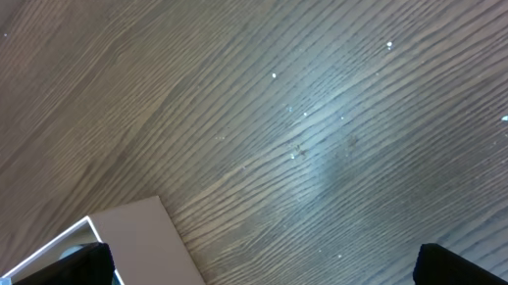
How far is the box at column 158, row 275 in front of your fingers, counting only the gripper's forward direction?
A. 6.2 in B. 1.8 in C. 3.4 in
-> A. 6.2 in
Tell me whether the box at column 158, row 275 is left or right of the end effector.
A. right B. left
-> B. left
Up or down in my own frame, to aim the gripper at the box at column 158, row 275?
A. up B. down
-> B. down
